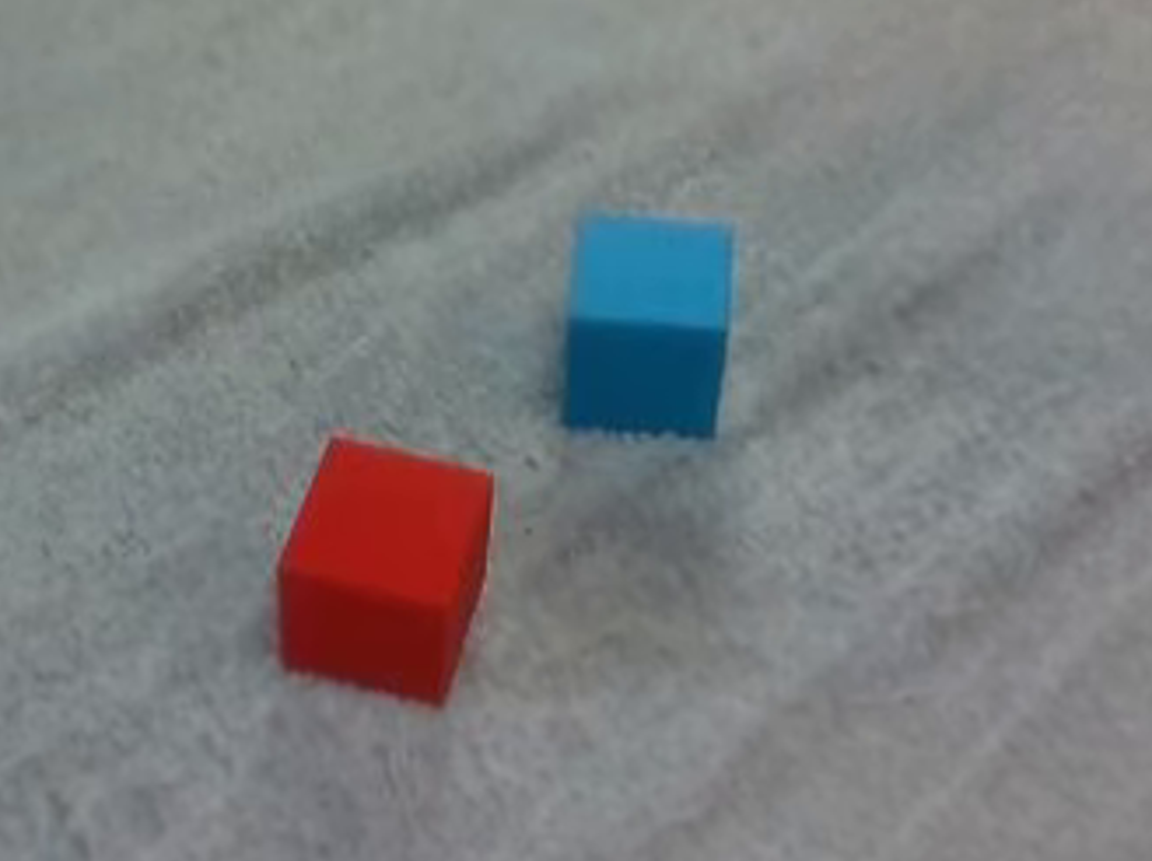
Suppose I flip the picture like a mirror. Where does the red cube at (x=383, y=568) land relative to the blue cube at (x=653, y=327): left or right? -> right
Would it be a mistake to describe the red cube at (x=383, y=568) as being to the left of the blue cube at (x=653, y=327) in this photo? -> no
Would a line sliding down from the top of the photo reach the blue cube at (x=653, y=327) before the red cube at (x=383, y=568)? -> yes
